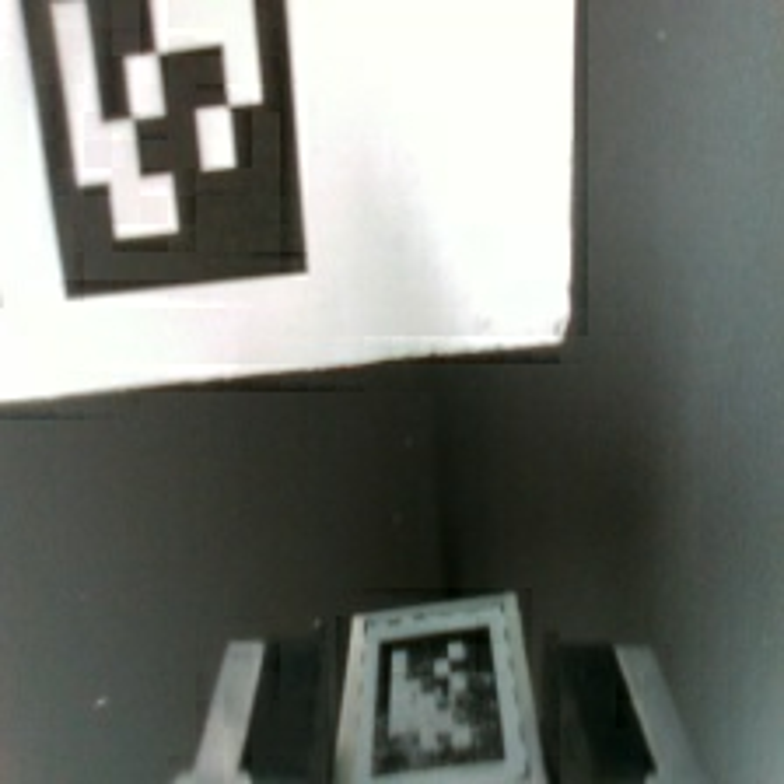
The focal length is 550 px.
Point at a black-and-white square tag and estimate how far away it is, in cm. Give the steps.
Pixel: (169, 131)
Edges: (46, 149), (293, 123)
Apparent size = sqrt((293 - 46)^2 + (149 - 123)^2) = 248 px
True size ≈ 4.6 cm
Distance from the camera = focal length * true size / apparent size = 550 * 4.6 / 248 = 10.2 cm
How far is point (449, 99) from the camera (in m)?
0.100
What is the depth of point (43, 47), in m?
0.100
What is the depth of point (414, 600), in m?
0.118
